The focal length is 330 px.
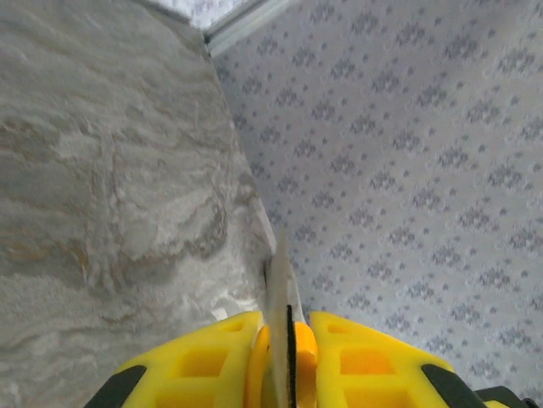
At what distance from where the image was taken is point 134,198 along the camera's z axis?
1.374ft

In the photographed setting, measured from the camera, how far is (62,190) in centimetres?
34.4

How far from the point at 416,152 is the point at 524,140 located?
0.548 ft

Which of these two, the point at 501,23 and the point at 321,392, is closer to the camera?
the point at 321,392

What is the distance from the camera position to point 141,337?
37.1 centimetres

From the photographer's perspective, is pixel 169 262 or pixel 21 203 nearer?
pixel 21 203

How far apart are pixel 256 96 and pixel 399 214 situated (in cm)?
39.3

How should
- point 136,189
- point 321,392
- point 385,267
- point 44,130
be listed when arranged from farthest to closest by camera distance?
point 385,267 > point 136,189 > point 44,130 > point 321,392

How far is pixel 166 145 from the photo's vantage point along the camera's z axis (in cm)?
49.6

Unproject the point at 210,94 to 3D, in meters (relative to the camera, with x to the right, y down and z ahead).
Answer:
(-0.124, -0.210, 0.638)

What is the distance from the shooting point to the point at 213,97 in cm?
64.4

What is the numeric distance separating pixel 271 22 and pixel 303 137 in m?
0.246

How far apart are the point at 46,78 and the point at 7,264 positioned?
0.681 ft

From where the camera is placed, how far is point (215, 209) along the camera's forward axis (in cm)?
55.0

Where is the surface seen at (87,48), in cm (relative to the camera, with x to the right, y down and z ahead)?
(-24.2, -20.1, 42.4)

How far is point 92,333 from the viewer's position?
0.329 meters

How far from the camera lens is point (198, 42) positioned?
655 millimetres
